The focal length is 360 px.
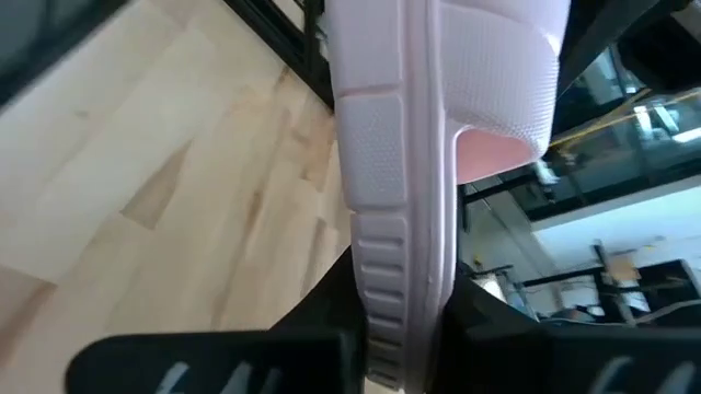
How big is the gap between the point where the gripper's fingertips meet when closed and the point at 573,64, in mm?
108

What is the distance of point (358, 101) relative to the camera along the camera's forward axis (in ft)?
0.220

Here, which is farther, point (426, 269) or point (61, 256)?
point (61, 256)

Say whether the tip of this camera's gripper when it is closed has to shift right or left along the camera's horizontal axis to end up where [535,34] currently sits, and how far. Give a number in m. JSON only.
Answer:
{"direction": "right", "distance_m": 0.022}

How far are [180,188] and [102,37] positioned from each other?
0.536ft

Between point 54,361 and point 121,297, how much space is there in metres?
0.056

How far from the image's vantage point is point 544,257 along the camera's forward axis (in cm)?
501.1

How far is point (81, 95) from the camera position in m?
0.309

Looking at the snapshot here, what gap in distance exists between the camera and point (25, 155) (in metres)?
0.263

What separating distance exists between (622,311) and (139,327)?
3.721 metres

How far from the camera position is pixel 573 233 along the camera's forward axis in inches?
177.57

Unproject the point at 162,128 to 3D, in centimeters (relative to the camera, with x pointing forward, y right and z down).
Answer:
(35.9, -19.8, -7.0)

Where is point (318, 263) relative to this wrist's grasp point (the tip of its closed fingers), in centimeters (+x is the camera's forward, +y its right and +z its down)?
(36.1, -6.2, 6.8)

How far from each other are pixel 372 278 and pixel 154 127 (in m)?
0.358

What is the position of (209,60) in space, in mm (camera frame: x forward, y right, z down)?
(442, -185, -171)

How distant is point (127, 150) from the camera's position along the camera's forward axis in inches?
12.75

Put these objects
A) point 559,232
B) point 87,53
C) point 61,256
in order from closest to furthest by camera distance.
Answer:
point 61,256 → point 87,53 → point 559,232

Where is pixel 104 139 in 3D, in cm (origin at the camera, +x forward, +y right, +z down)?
(31.2, -22.4, -5.1)

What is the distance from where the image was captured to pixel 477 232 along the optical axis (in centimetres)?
367.4

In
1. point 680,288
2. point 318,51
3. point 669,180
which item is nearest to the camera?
point 318,51

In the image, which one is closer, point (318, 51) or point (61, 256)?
point (61, 256)

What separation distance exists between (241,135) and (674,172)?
4885 mm

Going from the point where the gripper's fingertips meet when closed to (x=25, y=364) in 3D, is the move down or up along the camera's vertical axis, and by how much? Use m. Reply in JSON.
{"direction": "down", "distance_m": 0.089}

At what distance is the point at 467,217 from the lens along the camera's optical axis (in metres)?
3.605

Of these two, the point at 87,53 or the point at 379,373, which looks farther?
the point at 87,53

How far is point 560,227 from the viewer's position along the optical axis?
457.3cm

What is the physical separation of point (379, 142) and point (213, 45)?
18.50 inches
